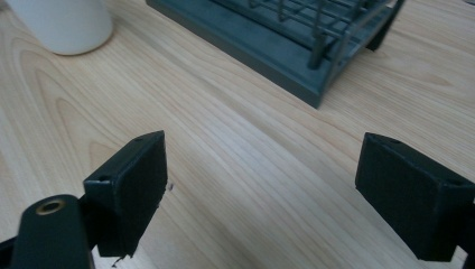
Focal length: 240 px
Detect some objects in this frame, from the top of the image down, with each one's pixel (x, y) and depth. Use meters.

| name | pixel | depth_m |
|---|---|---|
| white cup | [68, 27] | 0.200 |
| dark green dish rack | [301, 46] | 0.186 |

